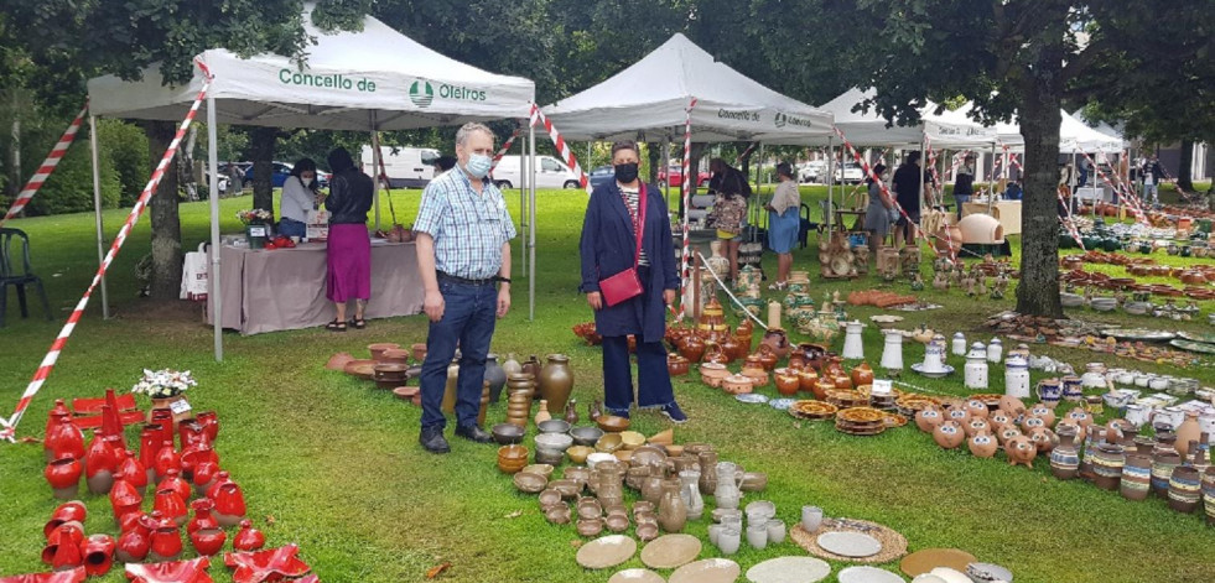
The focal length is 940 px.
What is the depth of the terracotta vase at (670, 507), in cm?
420.7
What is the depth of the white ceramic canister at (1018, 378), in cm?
643.4
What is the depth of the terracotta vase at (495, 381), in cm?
623.0
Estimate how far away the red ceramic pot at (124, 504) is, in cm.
399.0
